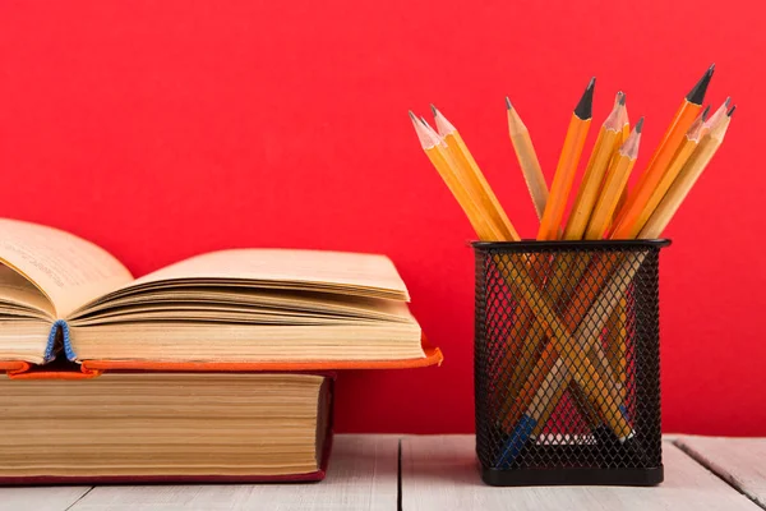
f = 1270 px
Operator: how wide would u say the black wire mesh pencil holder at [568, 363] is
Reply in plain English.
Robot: The width across the black wire mesh pencil holder at [568, 363] works out to 7.7 cm.
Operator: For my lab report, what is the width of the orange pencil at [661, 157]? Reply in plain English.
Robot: In reality, the orange pencil at [661, 157] is 0.8 cm wide.
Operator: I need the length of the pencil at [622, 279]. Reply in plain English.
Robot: The object referred to as the pencil at [622, 279] is roughly 16.6 cm long.
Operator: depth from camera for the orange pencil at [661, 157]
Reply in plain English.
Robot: The range from the camera to the orange pencil at [661, 157] is 51.0 cm.
